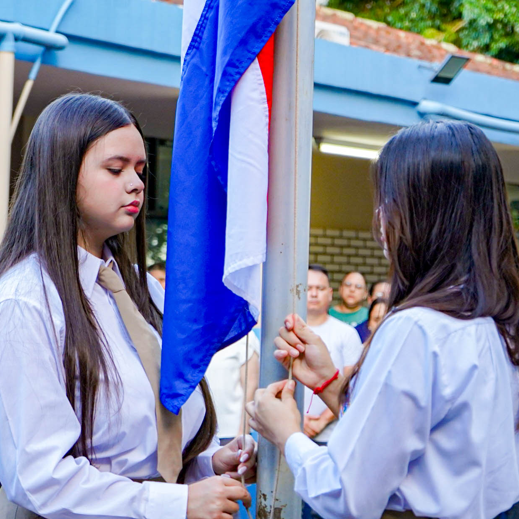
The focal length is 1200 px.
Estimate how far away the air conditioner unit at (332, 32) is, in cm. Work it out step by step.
Opposite edges: (314, 28), (350, 36)
Physical size ≈ 33.4 cm
Size in the image = sqrt((350 - 314)^2 + (36 - 28)^2) = 37 px
Depth = focal length * physical size / size in the image = 1200 * 33.4 / 37 = 1083.2 cm
